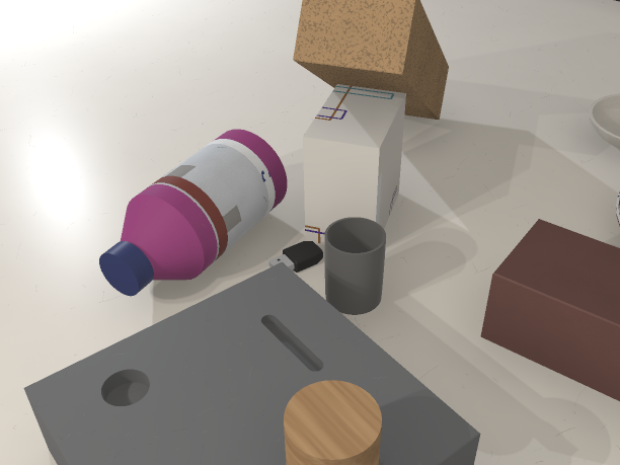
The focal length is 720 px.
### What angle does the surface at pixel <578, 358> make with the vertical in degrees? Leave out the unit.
0

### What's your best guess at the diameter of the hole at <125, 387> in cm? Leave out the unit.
2

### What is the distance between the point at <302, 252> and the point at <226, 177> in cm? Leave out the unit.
7

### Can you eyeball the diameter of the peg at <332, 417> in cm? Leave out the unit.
4

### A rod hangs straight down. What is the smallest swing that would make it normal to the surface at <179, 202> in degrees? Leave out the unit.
23

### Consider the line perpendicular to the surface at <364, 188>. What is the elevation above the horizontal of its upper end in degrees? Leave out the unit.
0

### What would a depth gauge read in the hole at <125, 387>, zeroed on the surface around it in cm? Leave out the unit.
1

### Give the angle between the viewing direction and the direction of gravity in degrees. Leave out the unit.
52

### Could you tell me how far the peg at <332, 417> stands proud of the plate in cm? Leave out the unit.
3

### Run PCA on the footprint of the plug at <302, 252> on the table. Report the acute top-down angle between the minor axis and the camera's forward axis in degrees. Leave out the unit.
33

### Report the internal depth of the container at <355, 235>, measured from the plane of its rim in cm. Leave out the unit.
4

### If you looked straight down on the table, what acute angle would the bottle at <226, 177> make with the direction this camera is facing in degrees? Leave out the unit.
33

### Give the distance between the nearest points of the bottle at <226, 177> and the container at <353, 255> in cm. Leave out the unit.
6

